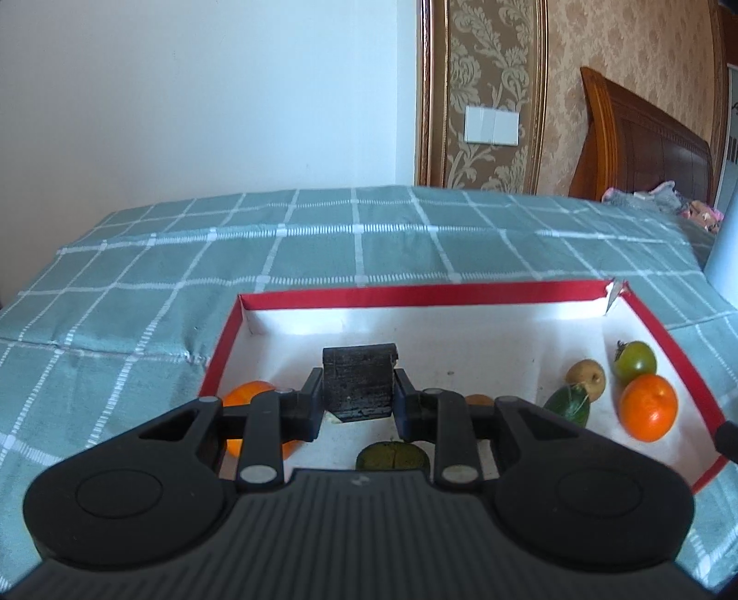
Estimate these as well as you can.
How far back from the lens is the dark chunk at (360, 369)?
13.3 cm
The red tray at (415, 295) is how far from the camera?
23.9 cm
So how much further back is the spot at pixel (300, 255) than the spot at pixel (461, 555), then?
31.2 cm
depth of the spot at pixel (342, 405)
12.8 cm
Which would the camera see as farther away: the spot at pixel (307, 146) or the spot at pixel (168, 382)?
the spot at pixel (307, 146)
